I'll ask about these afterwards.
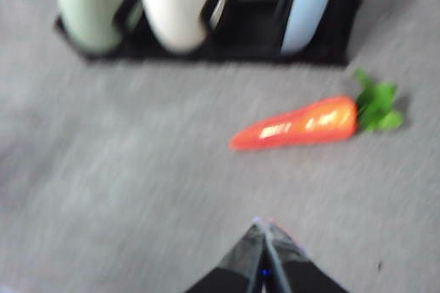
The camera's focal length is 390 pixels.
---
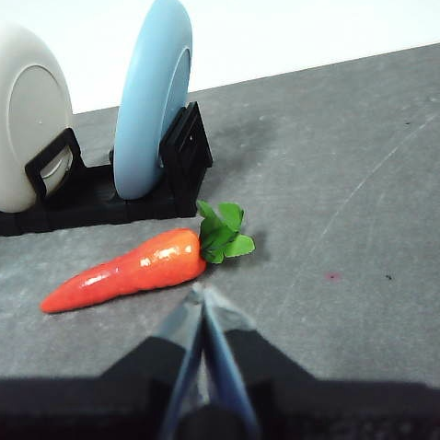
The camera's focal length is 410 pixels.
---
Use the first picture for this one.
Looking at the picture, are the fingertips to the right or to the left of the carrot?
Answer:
left
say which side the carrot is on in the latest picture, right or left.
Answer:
left
